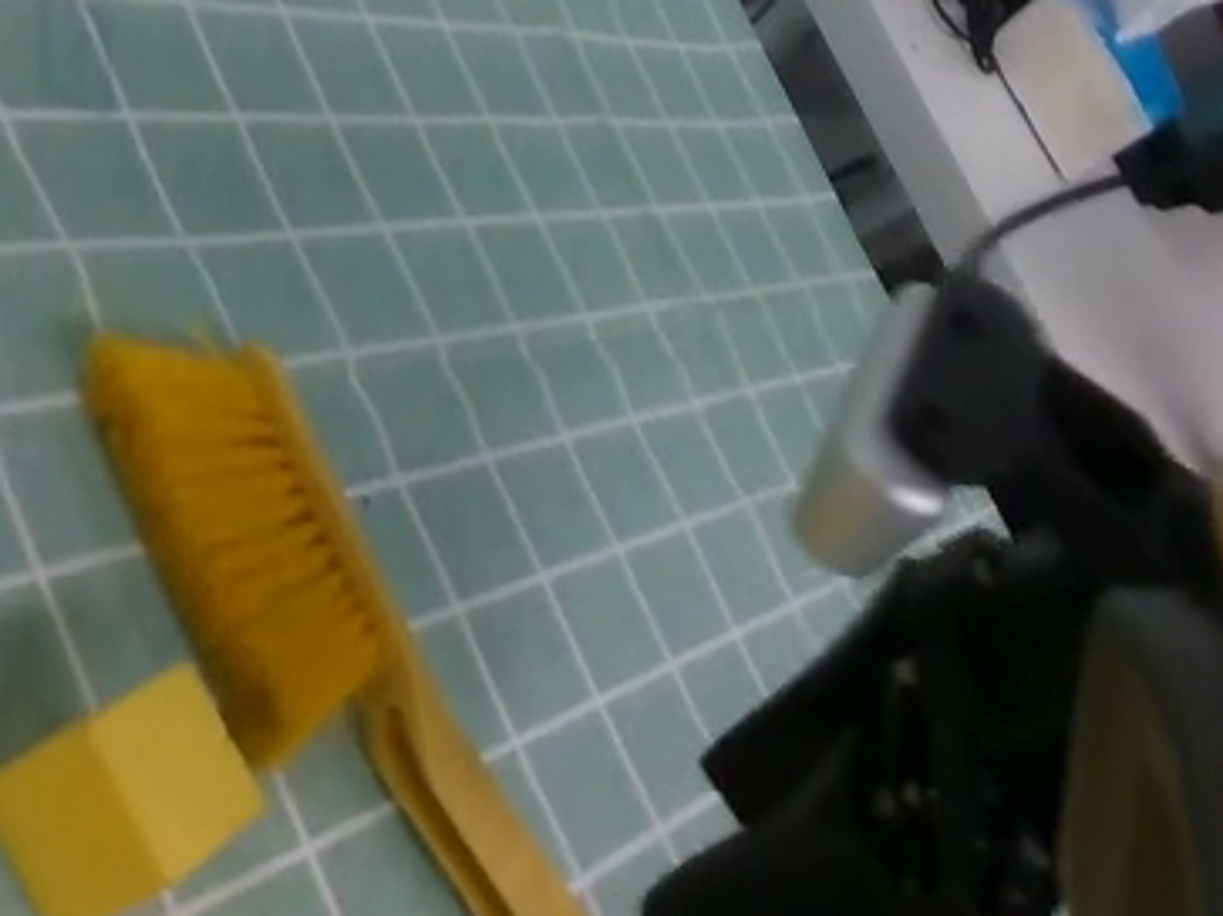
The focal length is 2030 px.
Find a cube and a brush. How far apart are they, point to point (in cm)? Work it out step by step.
Cube: pixel (122, 799), depth: about 38.8 cm
Brush: pixel (224, 523), depth: about 48.1 cm
Gap across the image: about 4.0 cm
Depth gap = 48.1 - 38.8 = 9.3 cm
Total distance = sqrt(gap across the image^2 + depth gap^2) = sqrt(4.0^2 + 9.3^2) = 10.1 cm
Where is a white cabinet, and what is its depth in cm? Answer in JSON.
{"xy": [1217, 311], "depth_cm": 133.8}
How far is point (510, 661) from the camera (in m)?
0.56
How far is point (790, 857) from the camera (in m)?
0.41
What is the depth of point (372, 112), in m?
0.65
